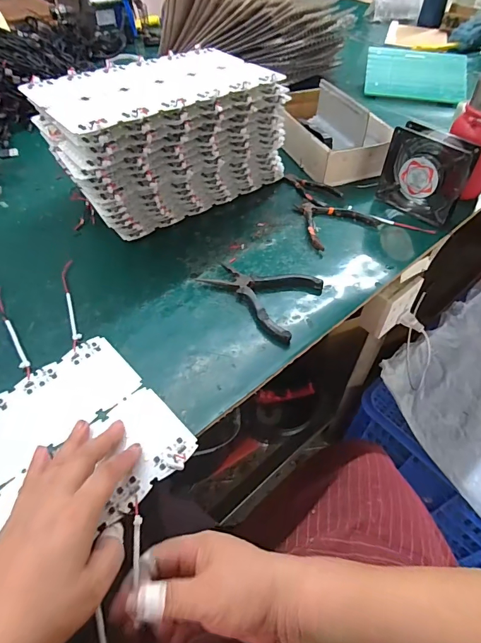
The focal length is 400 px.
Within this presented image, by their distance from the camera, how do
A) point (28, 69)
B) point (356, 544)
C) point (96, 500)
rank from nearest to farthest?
point (96, 500), point (356, 544), point (28, 69)

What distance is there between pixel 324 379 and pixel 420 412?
0.244 m

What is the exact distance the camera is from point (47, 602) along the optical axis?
259 millimetres

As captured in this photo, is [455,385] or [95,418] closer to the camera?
[95,418]

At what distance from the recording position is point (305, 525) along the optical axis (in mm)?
489

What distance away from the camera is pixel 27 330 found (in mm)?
465

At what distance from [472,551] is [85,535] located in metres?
0.857

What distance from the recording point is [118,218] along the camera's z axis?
0.540 metres

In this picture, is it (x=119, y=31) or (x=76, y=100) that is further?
(x=119, y=31)

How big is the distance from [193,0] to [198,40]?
2.92 inches

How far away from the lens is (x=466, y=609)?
0.302 meters

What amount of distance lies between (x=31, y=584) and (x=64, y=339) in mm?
250

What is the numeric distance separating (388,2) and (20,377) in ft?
5.415

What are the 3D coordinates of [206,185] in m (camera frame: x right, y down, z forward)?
(-0.050, -0.204, 0.585)

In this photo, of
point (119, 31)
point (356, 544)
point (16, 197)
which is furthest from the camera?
point (119, 31)

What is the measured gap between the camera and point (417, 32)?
127.4 cm

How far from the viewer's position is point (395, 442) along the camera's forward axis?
2.764ft

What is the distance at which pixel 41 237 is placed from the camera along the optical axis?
57.7cm

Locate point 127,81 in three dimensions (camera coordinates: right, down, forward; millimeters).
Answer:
(-145, -312, 506)

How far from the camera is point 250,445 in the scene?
3.517ft

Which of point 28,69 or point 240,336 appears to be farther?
point 28,69

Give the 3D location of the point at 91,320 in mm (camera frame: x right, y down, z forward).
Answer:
(-173, -3, 475)

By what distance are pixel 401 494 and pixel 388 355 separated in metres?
0.454
